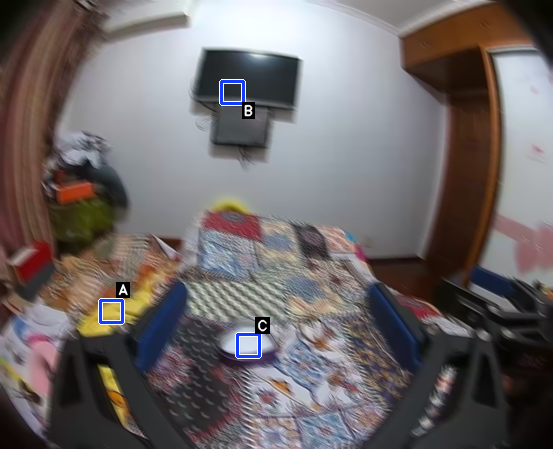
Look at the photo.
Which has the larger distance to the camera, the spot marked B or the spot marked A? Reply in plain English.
The spot marked B is farther.

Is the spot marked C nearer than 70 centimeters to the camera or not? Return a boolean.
true

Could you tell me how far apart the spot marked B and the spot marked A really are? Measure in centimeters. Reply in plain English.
It comes to 145.4 centimeters.

